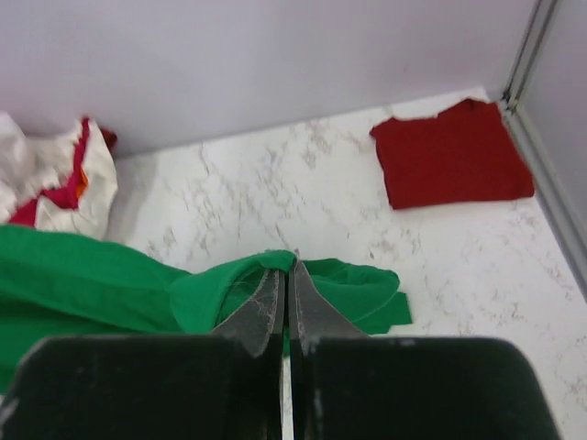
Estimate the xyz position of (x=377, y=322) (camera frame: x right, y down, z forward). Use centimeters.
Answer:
(12.8, 15.2, 53.7)

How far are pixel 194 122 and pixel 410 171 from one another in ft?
1.549

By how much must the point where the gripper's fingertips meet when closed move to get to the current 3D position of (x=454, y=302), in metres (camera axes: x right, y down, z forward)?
(0.244, 0.101, 0.381)

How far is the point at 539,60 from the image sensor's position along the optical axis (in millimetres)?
635

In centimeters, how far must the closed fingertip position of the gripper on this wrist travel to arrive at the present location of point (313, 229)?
50.1

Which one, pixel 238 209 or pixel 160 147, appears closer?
pixel 238 209

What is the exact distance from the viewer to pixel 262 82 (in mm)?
708

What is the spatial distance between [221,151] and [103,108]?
10.24 inches

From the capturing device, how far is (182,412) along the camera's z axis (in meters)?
0.030

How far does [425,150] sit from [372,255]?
218mm

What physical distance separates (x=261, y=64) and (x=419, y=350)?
71.5cm

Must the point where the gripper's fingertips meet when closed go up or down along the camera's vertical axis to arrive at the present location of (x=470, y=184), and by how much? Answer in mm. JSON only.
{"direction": "up", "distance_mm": 81}

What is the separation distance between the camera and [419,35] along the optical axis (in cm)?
63.1

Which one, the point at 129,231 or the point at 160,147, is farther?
the point at 160,147

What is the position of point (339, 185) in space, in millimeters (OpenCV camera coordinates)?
(92, -67, 685)

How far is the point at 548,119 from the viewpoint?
630mm

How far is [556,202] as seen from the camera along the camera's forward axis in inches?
22.61

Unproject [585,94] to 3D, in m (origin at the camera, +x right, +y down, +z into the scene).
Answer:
(0.439, -0.188, 0.530)

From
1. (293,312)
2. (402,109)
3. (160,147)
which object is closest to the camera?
(293,312)

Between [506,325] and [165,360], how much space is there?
1.895ft

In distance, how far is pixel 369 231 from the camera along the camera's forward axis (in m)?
0.622

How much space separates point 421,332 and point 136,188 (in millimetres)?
659

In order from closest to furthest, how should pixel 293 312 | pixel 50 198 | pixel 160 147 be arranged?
pixel 293 312 → pixel 50 198 → pixel 160 147

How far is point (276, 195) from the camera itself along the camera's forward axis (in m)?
0.707

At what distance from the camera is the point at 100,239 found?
0.685m

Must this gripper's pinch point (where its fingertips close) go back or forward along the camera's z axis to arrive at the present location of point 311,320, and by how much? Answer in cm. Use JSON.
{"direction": "back", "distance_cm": 6.3}

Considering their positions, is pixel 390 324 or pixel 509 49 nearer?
pixel 390 324
